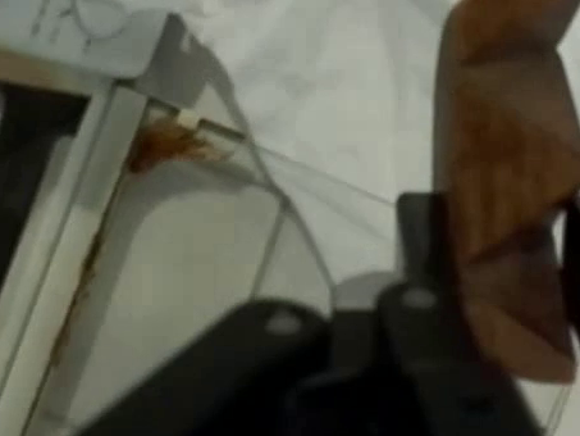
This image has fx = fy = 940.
Compute the depth of the surface at [428, 146] in camera coordinates. Reply in plain English.
Around 32.1 centimeters.

Compute the depth of the surface at [108, 36] in camera coordinates. Reply in plain English.
Around 29.8 centimeters.

Compute the depth of the surface at [305, 114] in camera coordinates. Reply in plain English.
Around 32.0 centimeters.

Compute the depth of the surface at [320, 331] in camera coordinates. Reply in plain English.
Around 12.4 centimeters.

